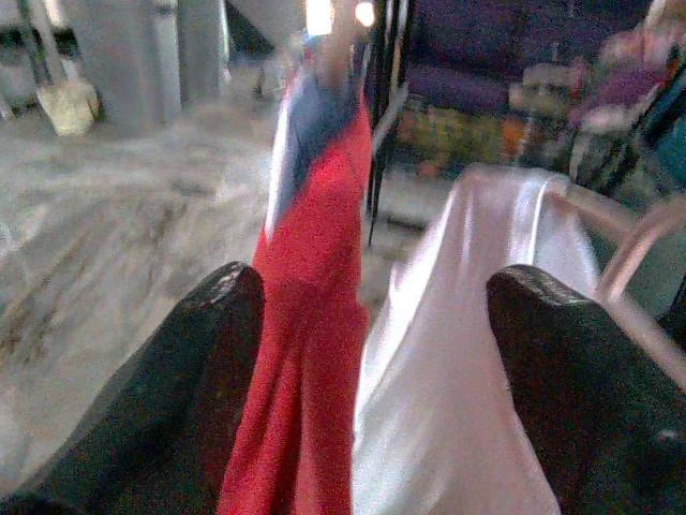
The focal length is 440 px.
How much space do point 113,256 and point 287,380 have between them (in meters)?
1.19

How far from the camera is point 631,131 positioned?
0.90 meters

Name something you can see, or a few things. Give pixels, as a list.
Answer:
- white garment (450, 376)

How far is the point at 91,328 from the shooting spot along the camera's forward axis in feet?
3.15

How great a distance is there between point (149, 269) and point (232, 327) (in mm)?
1150

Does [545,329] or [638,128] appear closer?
[545,329]

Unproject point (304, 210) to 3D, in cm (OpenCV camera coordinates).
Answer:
(-1.1, -1.1, 11.8)

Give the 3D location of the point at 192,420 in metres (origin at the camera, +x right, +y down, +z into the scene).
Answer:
(-0.022, 0.024, 0.061)

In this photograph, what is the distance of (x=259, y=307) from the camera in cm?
9.7

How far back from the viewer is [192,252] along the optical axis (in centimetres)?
119.2

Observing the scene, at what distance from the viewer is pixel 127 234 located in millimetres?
1217

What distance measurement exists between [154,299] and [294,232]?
3.403 feet

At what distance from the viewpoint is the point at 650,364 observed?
63 millimetres

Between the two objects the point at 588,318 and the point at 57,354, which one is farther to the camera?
the point at 57,354

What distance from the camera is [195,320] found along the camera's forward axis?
0.07 m

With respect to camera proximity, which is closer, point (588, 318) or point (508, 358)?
point (588, 318)

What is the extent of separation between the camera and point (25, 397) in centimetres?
83.6
